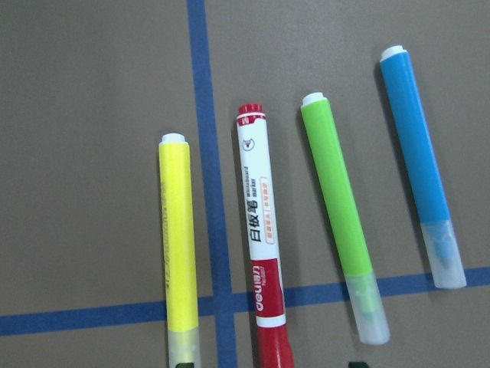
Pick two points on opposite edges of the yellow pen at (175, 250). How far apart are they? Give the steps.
True size ≈ 1.6 cm
Endpoints: (163, 251), (195, 250)
Apparent size = √((195 - 163)² + (251 - 250)²) = 32 px
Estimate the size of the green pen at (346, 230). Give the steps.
True size ≈ 13.4 cm
Endpoints: (310, 94), (377, 344)
Apparent size = √((377 - 310)² + (344 - 94)²) = 259 px
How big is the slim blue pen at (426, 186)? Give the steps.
True size ≈ 13.3 cm
Endpoints: (392, 47), (452, 288)
Apparent size = √((452 - 392)² + (288 - 47)²) = 248 px
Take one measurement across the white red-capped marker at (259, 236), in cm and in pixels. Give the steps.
True size ≈ 1.5 cm
Endpoints: (248, 238), (277, 234)
Apparent size = √((277 - 248)² + (238 - 234)²) = 29 px
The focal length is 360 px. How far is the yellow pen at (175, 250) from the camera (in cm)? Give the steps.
Distance from the camera = focal length × true size / apparent size = 360 × 1.6 / 32 = 18.0 cm
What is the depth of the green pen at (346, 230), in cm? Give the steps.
Distance from the camera = focal length × true size / apparent size = 360 × 13.4 / 259 = 18.6 cm
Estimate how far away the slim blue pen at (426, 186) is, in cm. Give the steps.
Distance from the camera = focal length × true size / apparent size = 360 × 13.3 / 248 = 19.3 cm
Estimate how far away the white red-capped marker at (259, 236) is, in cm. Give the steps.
Distance from the camera = focal length × true size / apparent size = 360 × 1.5 / 29 = 18.6 cm
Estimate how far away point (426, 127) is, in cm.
19.1
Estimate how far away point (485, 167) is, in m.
0.205
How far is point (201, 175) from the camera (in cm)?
19.4
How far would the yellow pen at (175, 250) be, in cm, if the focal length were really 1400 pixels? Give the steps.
Distance from the camera = focal length × true size / apparent size = 1400 × 1.6 / 32 = 70.0 cm
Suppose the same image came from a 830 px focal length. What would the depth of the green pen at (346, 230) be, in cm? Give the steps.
Distance from the camera = focal length × true size / apparent size = 830 × 13.4 / 259 = 42.9 cm
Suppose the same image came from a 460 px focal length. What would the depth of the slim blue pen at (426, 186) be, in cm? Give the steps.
Distance from the camera = focal length × true size / apparent size = 460 × 13.3 / 248 = 24.7 cm
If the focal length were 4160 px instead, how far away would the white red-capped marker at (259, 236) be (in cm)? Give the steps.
Distance from the camera = focal length × true size / apparent size = 4160 × 1.5 / 29 = 215.2 cm
